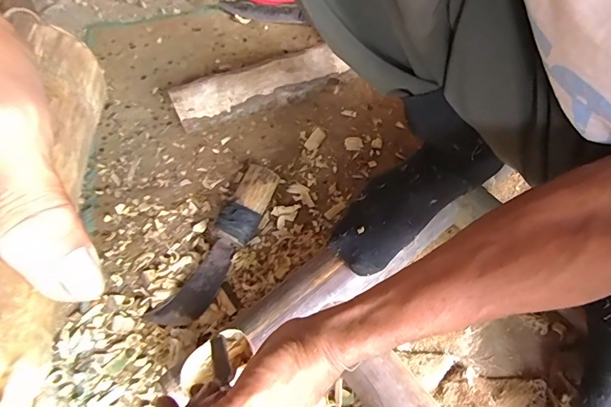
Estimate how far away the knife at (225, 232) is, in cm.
52.5
